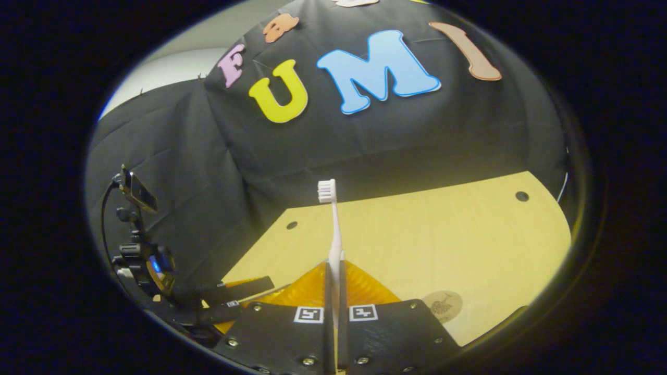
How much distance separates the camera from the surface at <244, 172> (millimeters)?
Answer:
The surface at <244, 172> sits about 989 mm away.
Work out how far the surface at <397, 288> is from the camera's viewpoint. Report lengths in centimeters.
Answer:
Maybe 26.2 cm.
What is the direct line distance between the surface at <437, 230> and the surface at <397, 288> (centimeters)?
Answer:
The distance is about 19.7 cm.
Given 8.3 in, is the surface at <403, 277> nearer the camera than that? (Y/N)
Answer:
N
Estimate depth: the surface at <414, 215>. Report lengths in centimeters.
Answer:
Its depth is about 45.3 cm.
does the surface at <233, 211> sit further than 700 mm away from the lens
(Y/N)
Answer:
Y
